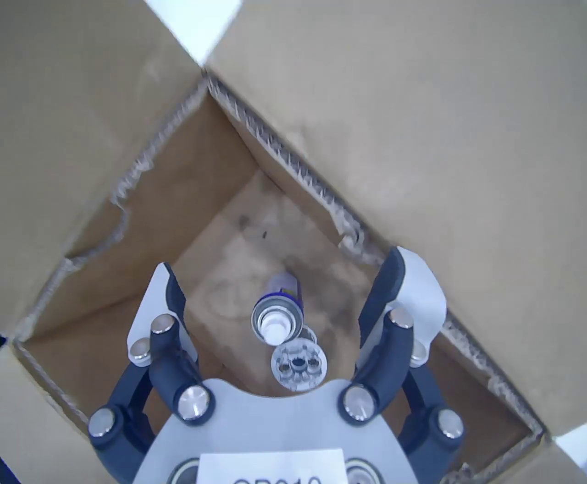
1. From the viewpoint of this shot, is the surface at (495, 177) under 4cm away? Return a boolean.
False
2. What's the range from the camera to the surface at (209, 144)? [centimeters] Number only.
16.0
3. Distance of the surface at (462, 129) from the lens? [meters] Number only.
0.091
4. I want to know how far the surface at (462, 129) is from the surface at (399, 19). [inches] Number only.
2.2
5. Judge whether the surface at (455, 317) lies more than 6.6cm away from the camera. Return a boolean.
True
